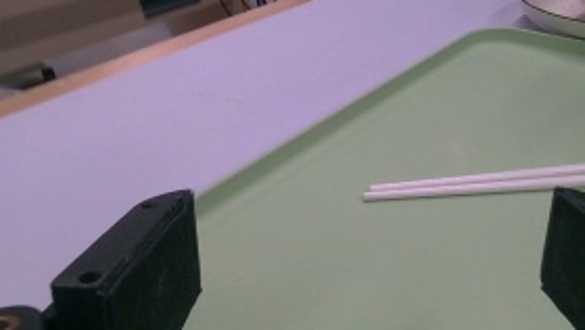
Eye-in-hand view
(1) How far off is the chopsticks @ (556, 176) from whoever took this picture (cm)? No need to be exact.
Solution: Around 23 centimeters.
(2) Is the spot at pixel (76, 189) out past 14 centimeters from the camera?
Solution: Yep.
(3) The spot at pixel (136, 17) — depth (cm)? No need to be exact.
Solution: Around 141 centimeters.
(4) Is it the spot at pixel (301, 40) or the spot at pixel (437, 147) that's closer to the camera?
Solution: The spot at pixel (437, 147).
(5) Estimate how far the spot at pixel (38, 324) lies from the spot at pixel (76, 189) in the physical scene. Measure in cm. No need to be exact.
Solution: Around 24 centimeters.
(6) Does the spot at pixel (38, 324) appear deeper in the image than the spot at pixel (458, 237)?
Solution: Nope.
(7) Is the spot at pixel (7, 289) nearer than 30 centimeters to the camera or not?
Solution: Yep.
